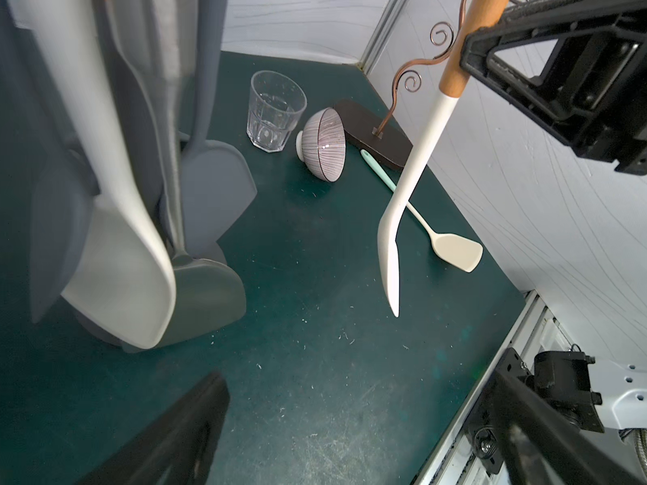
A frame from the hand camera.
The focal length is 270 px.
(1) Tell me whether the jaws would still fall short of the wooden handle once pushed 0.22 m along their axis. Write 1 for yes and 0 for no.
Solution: 0
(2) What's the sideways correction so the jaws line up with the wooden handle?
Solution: right 0.051 m
